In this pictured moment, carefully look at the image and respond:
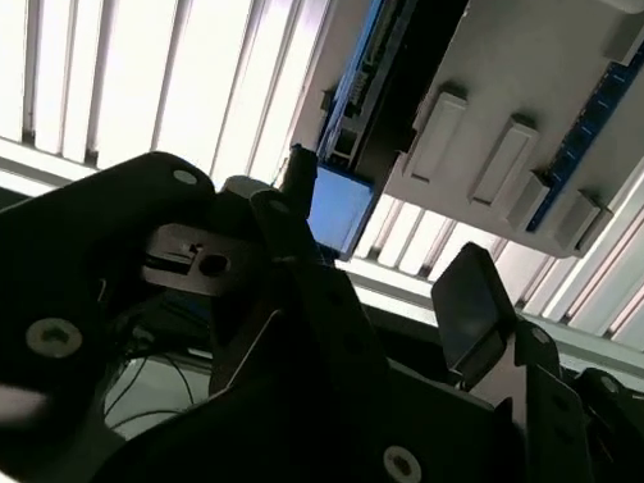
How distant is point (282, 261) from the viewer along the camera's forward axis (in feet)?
0.309

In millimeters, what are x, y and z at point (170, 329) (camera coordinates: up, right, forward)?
(-238, -405, 1377)

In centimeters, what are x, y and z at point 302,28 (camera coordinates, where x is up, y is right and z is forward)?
(12.0, -1.1, 29.1)

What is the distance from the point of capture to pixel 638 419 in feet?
0.326

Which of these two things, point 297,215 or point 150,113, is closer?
point 297,215

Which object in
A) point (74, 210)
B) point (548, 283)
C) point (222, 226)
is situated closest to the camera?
point (74, 210)

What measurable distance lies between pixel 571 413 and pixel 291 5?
10.37 inches

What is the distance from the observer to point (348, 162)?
166 mm

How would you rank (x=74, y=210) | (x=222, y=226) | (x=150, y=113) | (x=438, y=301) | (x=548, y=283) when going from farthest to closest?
(x=548, y=283) → (x=150, y=113) → (x=438, y=301) → (x=222, y=226) → (x=74, y=210)

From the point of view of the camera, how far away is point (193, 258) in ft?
0.328

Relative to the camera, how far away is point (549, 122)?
0.971 feet

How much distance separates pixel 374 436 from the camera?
2.57 inches

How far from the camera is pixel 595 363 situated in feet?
1.272

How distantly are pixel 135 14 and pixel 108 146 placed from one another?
0.278ft

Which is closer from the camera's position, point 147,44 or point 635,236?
point 147,44

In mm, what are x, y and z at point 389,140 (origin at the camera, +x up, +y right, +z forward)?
(32, 22, 161)

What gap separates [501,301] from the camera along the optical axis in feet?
0.410

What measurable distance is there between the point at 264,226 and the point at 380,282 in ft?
0.899

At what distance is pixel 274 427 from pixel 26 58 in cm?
32.3

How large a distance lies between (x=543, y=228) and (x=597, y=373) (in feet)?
0.770

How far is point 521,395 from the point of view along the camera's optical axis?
0.088 metres

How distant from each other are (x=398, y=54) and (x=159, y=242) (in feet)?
0.303

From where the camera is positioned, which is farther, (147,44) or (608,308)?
(608,308)
